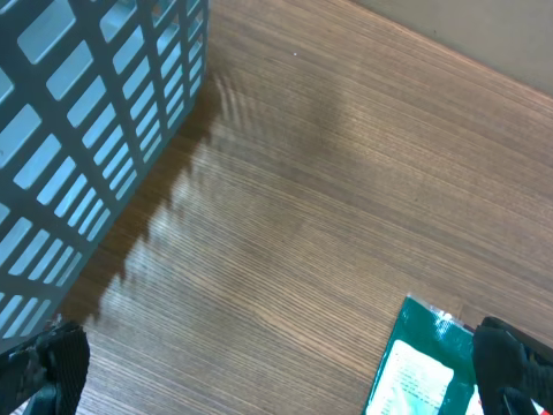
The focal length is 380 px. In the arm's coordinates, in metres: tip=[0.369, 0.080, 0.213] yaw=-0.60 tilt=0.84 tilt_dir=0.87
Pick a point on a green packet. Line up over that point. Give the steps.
Green packet: at (424, 384)
Going straight down, the gripper lands at: (251, 350)
Error right in the image ≈ 0.140 m
Error up in the image ≈ -0.026 m
Image right, in the arm's axes = (cos(yaw), sin(yaw)) = (cos(-0.60), sin(-0.60)) = (0.825, -0.565)
Image up, in the arm's axes = (-sin(yaw), cos(yaw)) = (0.565, 0.825)
Move = error right × image right + error up × image up = 0.140 × (0.825, -0.565) + (-0.026) × (0.565, 0.825) = (0.101, -0.101) m
New position = tip + move = (0.369, 0.080) + (0.101, -0.101) = (0.470, -0.021) m
Length of the move = √(0.101² + (-0.101)²) = 0.143 m
Lined up to begin with (within 0.02 m)? 0.143 ≥ 0.02, so no
